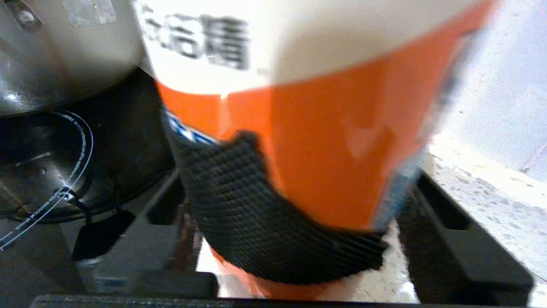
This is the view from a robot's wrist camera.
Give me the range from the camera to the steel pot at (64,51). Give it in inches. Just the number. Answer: 9.9
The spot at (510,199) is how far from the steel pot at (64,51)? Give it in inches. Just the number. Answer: 14.4
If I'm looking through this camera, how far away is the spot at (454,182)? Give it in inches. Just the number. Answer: 7.4
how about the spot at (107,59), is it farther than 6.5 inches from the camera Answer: yes
